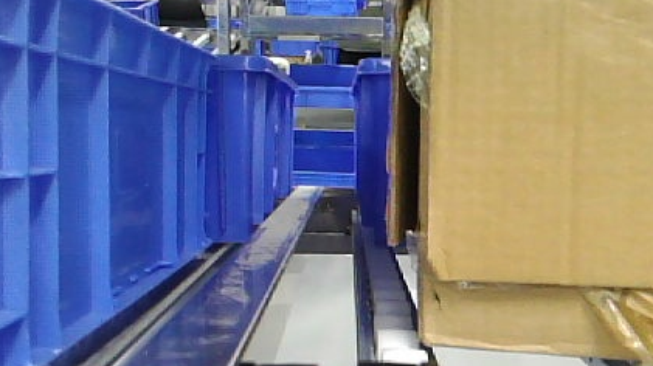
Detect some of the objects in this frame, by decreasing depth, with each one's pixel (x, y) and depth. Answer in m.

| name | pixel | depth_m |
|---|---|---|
| blue plastic crate | [371, 89] | 0.703 |
| blue plastic crate | [250, 118] | 0.693 |

